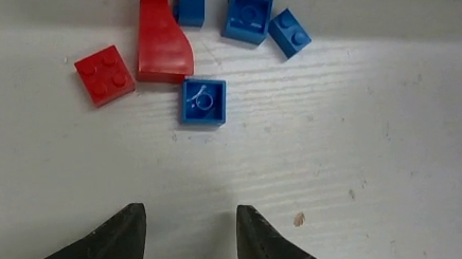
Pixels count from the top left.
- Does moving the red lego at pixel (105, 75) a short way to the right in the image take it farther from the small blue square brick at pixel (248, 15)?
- no
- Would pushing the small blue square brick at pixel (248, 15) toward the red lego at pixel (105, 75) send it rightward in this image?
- no
